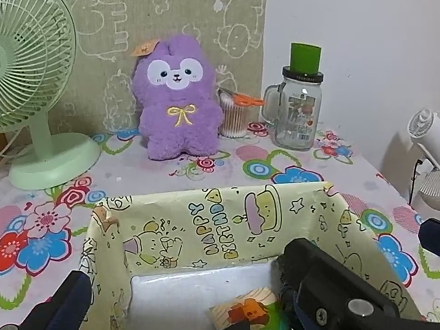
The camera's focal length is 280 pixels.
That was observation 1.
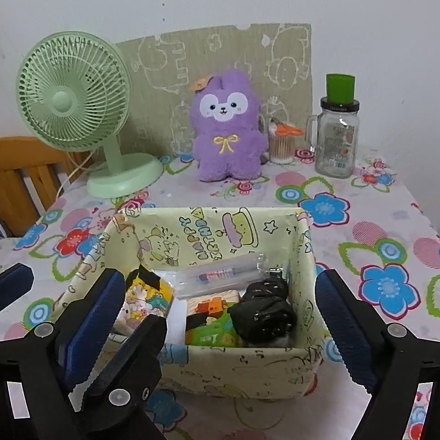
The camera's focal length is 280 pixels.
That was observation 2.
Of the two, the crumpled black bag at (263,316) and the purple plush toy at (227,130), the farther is the purple plush toy.
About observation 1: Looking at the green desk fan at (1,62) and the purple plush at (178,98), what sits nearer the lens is the green desk fan.
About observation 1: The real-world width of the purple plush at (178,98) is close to 13.5 centimeters.
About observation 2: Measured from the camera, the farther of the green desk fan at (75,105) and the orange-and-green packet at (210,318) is the green desk fan.
